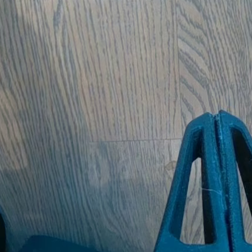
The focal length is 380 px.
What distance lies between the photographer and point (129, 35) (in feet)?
1.461

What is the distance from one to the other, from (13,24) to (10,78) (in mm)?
67

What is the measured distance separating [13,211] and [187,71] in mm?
334

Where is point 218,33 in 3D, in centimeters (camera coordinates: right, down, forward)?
(10.6, -10.6, 42.5)

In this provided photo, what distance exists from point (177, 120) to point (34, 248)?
0.249 metres

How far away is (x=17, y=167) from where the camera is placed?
1.803ft

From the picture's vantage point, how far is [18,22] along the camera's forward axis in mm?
462

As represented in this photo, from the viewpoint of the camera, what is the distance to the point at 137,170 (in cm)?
52.1

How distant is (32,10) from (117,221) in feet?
1.011

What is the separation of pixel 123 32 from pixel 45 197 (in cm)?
26.7

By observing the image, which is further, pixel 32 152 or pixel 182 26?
pixel 32 152

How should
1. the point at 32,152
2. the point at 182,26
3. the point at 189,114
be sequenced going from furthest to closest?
the point at 32,152
the point at 189,114
the point at 182,26

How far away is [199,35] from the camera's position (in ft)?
1.410

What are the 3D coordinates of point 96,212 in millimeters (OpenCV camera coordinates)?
(-41, 129, 564)

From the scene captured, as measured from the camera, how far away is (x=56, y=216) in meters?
0.577

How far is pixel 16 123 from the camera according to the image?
0.520 meters

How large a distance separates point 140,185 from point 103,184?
5.1cm

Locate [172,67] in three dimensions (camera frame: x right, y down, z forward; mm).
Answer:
(58, -69, 452)

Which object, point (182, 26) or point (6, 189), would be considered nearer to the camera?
point (182, 26)

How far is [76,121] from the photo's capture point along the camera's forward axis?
50.5 cm

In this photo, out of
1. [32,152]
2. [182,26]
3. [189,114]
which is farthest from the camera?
[32,152]

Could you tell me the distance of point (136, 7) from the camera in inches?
16.97

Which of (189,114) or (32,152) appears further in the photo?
(32,152)
